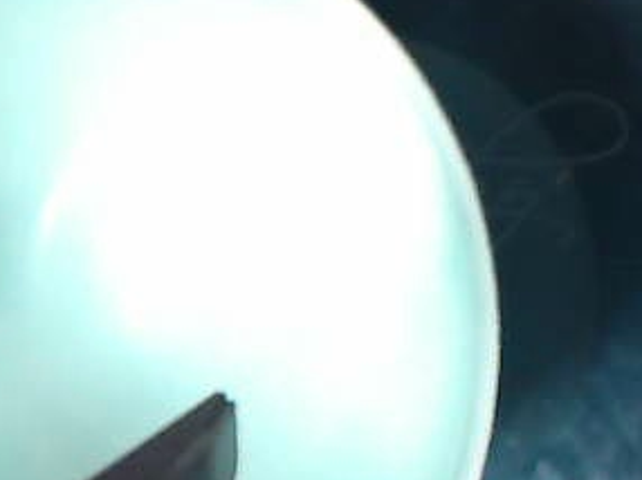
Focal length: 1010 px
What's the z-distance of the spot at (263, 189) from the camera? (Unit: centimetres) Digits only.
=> 19.5
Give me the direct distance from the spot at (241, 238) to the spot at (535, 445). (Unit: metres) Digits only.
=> 0.067
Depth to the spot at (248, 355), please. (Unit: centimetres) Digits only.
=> 19.8
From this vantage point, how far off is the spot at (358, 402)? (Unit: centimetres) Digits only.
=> 18.5
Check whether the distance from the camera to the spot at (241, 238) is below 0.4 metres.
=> Yes.
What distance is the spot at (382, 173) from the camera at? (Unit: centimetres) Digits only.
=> 18.0
